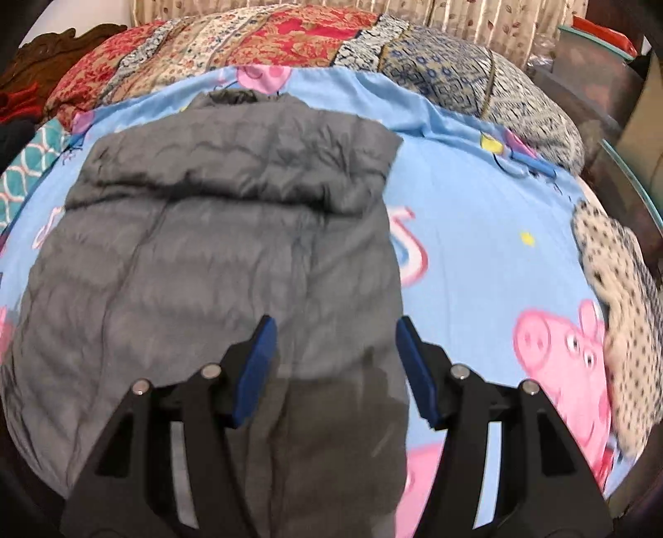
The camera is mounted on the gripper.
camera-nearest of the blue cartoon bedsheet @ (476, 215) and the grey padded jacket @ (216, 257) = the grey padded jacket
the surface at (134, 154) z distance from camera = 229 mm
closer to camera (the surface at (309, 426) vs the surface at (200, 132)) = the surface at (309, 426)
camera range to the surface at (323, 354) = 168 mm
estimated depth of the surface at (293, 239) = 226 mm
